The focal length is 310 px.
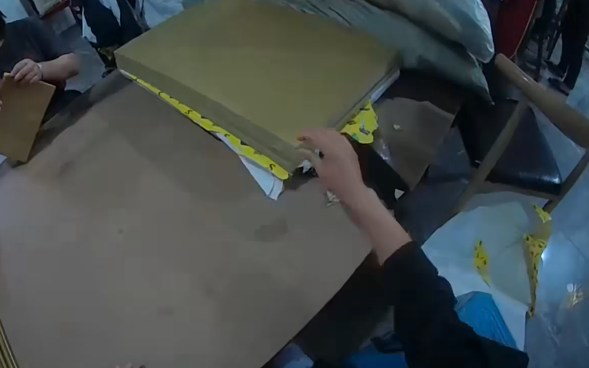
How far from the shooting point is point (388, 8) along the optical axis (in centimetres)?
78.9

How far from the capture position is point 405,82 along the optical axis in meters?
0.819

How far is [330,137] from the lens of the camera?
1.537 ft

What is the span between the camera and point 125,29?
1.005m

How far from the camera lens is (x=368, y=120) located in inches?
26.75

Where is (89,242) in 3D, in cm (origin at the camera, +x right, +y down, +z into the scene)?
(-46.0, 13.1, 58.3)

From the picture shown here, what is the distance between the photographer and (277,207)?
609 mm

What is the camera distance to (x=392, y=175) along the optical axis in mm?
659

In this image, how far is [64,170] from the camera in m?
0.643

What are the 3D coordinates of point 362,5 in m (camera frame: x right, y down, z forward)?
(0.236, -0.529, 0.816)

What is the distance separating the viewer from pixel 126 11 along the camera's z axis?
985mm

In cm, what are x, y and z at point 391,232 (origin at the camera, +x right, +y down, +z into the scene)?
(14.2, 6.5, 42.8)

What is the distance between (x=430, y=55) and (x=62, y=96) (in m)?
1.209
